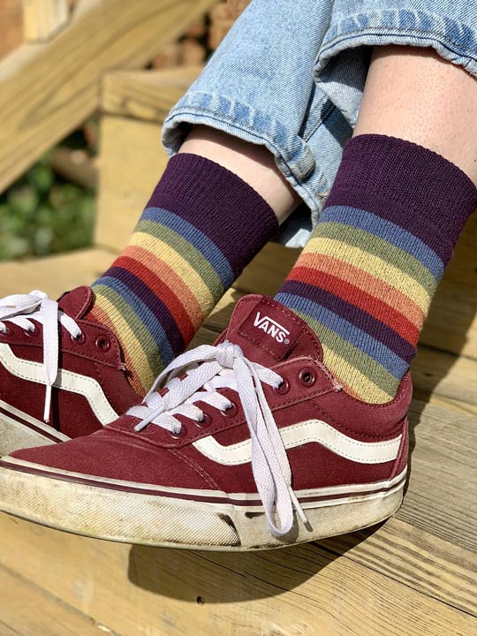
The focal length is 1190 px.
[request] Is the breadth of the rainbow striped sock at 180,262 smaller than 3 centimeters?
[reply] nope
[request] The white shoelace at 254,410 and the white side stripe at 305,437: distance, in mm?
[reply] Around 41 millimeters, point to point.
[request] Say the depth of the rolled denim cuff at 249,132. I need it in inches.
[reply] Close to 35.0 inches.
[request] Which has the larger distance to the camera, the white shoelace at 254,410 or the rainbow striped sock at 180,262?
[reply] The rainbow striped sock, it's more distant.
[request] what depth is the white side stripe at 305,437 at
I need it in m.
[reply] Roughly 0.788 meters from the viewpoint.
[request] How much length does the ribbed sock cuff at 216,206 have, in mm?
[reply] Around 95 millimeters long.
